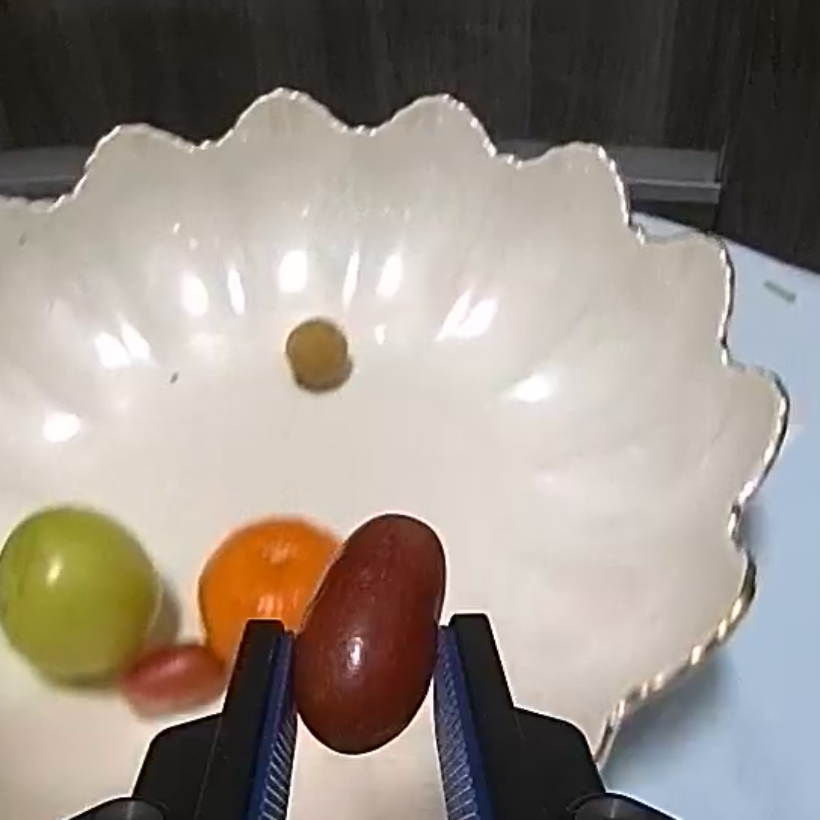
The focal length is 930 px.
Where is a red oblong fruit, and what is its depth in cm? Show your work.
Pixel: (361, 659)
Edge pixels: (303, 617), (434, 647)
Span in pixels = √((434 − 303)² + (647 − 617)²) = 134 px
Actual span ≈ 1.6 cm
Depth = focal length × actual span ÷ span in pixels = 930 × 1.6 ÷ 134 = 11.1 cm
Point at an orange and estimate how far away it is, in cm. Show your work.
Pixel: (269, 564)
Edge pixels: (218, 658), (292, 518)
Span in pixels = √((292 − 218)² + (658 − 518)²) = 158 px
Actual span ≈ 4.3 cm
Depth = focal length × actual span ÷ span in pixels = 930 × 4.3 ÷ 158 = 25.3 cm
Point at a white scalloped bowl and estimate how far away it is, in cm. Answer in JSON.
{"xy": [545, 393], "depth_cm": 31.2}
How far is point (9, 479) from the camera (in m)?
0.305
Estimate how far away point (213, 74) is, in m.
0.521
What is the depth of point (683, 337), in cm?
27.2
